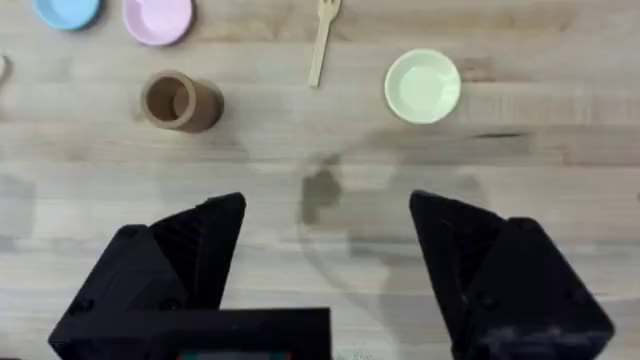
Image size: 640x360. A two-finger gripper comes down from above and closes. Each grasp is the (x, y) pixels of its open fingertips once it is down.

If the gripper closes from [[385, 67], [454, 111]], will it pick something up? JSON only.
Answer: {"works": true}

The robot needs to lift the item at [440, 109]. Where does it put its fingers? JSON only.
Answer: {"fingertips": [[390, 59], [450, 117]]}

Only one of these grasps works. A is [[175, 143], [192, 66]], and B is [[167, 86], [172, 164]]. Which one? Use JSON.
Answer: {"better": "A", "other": "finger_hits_object"}

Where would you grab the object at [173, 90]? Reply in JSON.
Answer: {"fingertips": [[172, 140], [194, 69]]}

